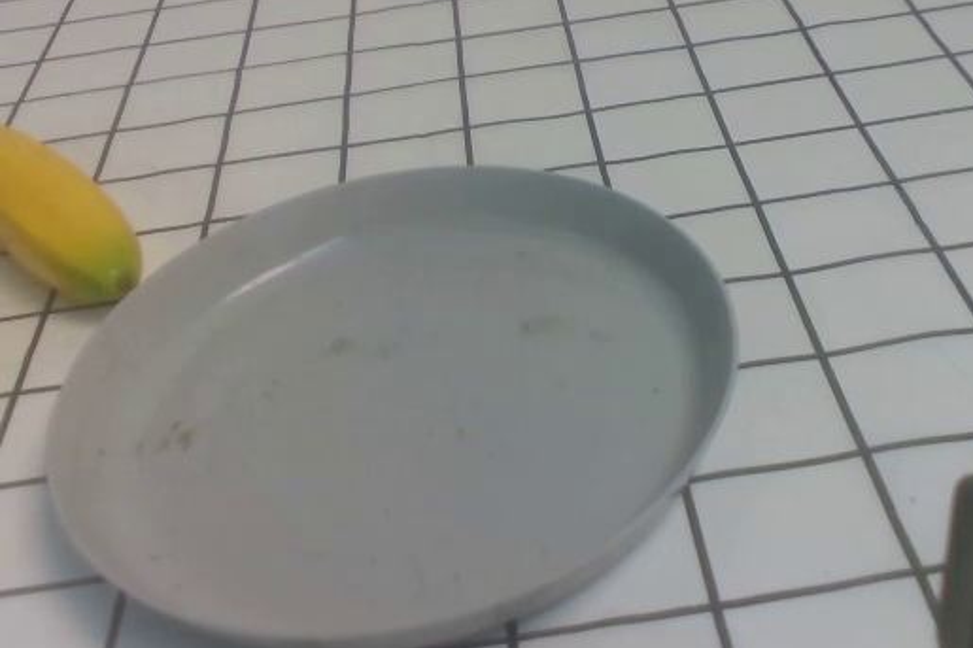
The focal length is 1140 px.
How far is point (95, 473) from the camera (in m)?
0.320
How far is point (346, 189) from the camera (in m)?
0.400
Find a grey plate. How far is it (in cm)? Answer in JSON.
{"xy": [392, 412], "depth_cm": 33.6}
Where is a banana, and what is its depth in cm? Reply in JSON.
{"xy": [65, 231], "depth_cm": 37.6}
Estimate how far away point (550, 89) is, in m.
0.478
